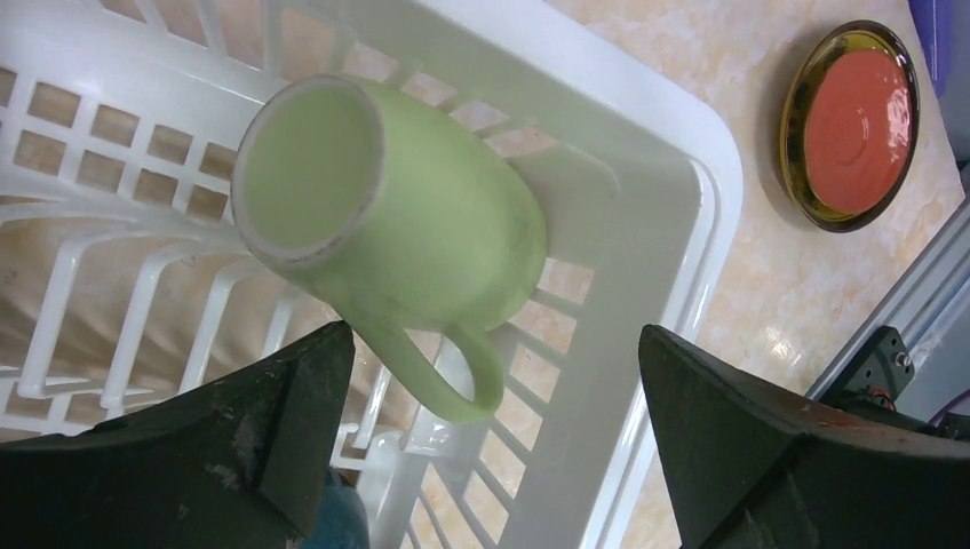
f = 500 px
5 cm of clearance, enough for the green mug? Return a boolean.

False

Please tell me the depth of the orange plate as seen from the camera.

36.9 cm

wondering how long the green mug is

10.9 cm

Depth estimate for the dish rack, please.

13.7 cm

